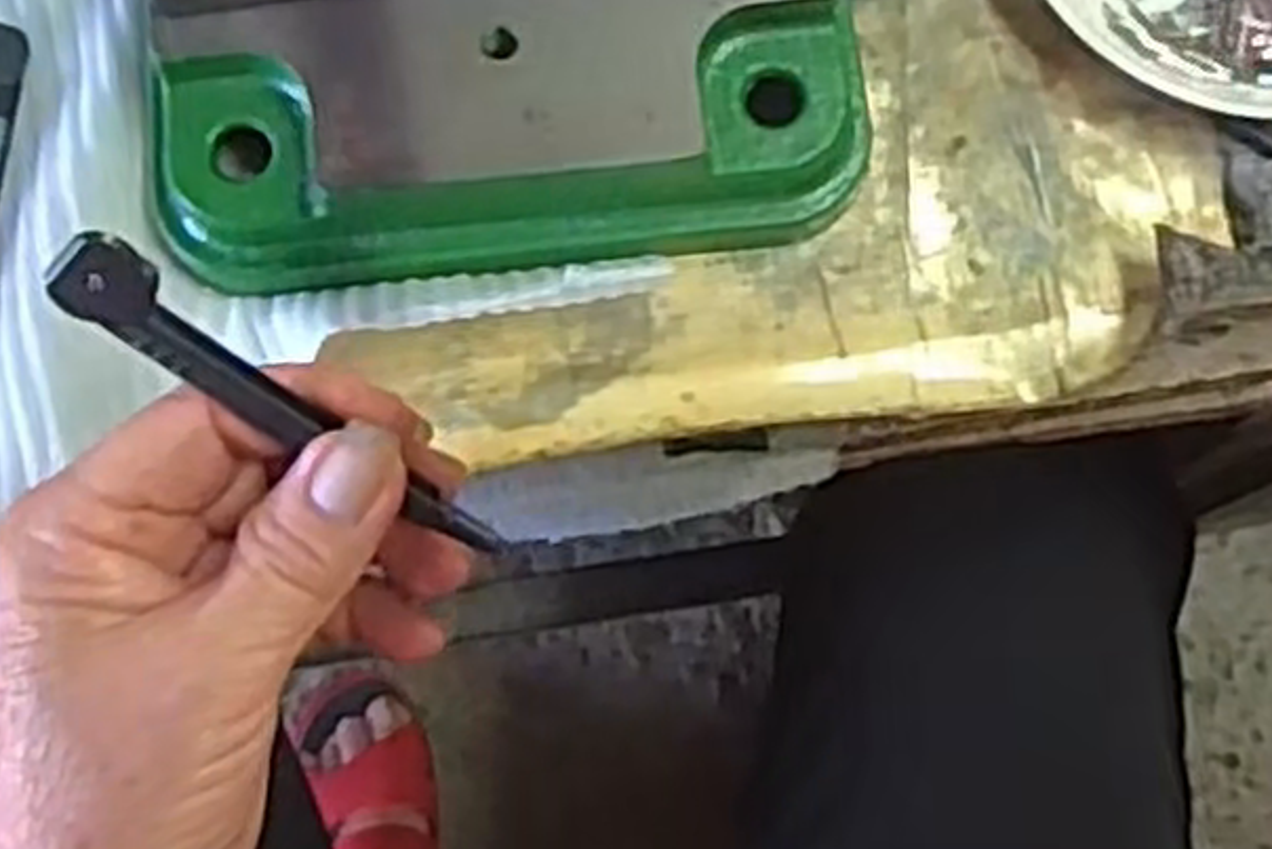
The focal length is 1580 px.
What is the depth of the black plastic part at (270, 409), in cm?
28.8
